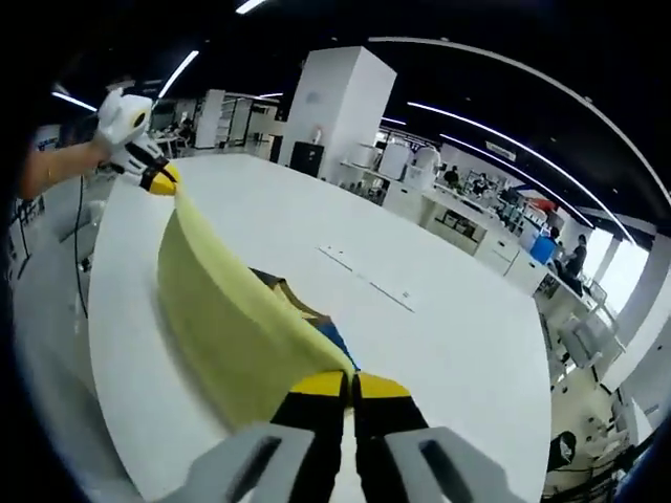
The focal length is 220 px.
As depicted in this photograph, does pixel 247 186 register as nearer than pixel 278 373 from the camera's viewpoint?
No

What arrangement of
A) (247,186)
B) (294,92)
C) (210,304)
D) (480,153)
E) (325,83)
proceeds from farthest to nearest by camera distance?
(480,153) → (294,92) → (325,83) → (247,186) → (210,304)

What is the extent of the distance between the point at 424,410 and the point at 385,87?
3.56 meters

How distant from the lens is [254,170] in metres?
1.11

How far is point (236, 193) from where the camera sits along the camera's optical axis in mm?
748

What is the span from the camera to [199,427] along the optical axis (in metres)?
0.16

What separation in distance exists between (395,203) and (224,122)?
543.2 cm

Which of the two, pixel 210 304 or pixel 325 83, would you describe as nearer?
pixel 210 304

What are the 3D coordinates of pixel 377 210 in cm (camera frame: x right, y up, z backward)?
(15.2, 27.9, -101.8)

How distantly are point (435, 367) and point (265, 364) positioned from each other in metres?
0.30

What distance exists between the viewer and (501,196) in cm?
430.6

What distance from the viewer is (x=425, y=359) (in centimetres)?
34.4

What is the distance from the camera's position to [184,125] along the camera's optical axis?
3354mm

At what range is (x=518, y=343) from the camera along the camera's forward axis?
447 mm

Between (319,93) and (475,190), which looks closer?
(319,93)

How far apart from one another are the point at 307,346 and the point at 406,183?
237.0 cm

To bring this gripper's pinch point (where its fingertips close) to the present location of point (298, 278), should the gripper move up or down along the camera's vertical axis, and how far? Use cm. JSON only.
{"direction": "up", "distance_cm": 3.7}

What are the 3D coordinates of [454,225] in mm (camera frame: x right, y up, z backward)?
(2307, 917, -4251)

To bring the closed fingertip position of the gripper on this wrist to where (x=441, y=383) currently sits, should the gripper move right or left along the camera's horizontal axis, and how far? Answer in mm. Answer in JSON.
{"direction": "right", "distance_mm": 148}

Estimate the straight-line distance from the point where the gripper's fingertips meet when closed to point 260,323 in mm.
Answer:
76

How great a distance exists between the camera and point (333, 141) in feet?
7.97

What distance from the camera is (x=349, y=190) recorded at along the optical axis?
290.1cm

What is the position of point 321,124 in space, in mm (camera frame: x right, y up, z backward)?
(-313, 1839, -2363)

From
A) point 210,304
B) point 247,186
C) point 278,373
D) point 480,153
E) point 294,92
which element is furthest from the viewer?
point 480,153

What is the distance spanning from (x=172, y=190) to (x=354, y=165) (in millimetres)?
2494

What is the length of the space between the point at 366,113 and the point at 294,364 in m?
3.23

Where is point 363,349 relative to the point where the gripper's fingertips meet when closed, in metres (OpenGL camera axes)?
(0.016, -0.073, -0.208)
